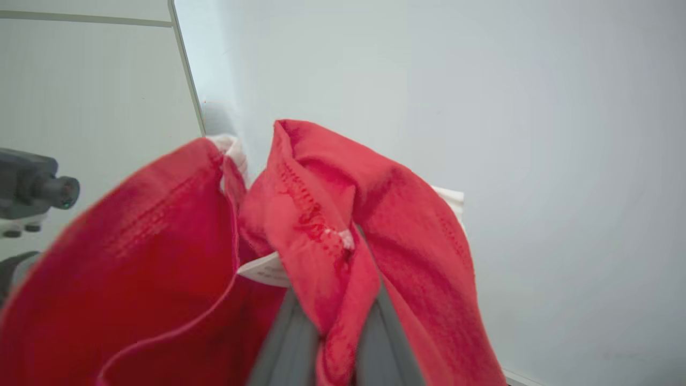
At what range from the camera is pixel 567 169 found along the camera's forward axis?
0.368 m

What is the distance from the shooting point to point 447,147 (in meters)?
0.476

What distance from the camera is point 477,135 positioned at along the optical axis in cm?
43.5

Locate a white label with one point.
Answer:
(263,270)

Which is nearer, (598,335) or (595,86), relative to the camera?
(595,86)

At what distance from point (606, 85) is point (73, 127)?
2.348 feet

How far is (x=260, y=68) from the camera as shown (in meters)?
0.687

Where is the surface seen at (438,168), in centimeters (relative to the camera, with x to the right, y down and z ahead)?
(19.1, -8.7, 50.1)

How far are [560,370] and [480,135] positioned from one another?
47.9 centimetres

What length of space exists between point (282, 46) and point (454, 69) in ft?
1.475

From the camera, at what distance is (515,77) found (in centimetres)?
37.1

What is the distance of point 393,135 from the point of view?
21.35 inches

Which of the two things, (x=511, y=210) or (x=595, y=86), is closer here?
(x=595, y=86)

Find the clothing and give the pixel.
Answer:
(133,257)

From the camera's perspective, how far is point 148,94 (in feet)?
1.395

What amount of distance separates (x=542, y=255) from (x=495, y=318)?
182mm

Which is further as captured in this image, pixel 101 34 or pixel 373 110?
pixel 373 110

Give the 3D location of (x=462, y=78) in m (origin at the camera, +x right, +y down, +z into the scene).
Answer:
(0.200, -0.219, 0.418)

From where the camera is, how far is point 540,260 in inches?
17.22
